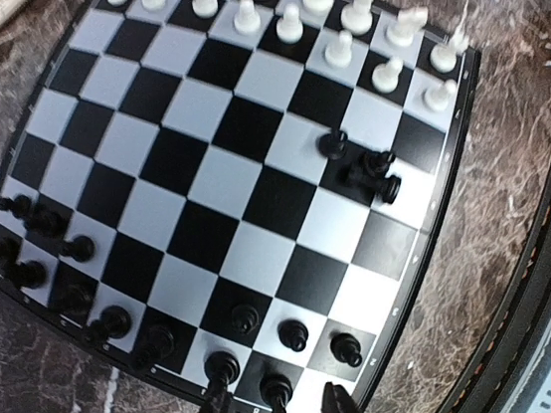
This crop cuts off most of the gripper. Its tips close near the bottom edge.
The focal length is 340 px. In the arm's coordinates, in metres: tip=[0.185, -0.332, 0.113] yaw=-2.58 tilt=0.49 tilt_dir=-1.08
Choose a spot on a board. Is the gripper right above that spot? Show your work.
Board: at (170, 128)
Where the gripper would land: (272, 331)
Error right in the image ~ -0.055 m
Error up in the image ~ 0.112 m
Image right, in the arm's axes = (cos(yaw), sin(yaw)) = (cos(-2.58), sin(-2.58)) = (-0.846, -0.533)
Image up, in the arm's axes = (-sin(yaw), cos(yaw)) = (0.533, -0.846)
Move = error right * image right + error up * image up = -0.055 * (-0.846, -0.533) + 0.112 * (0.533, -0.846) = (0.106, -0.065) m
Goal = tip + move = (0.185, -0.332) + (0.106, -0.065) = (0.291, -0.397) m
Length of the move = sqrt(0.106**2 + (-0.065)**2) = 0.124 m
Lined up (within 0.02 m)? 0.124 >= 0.02, so no
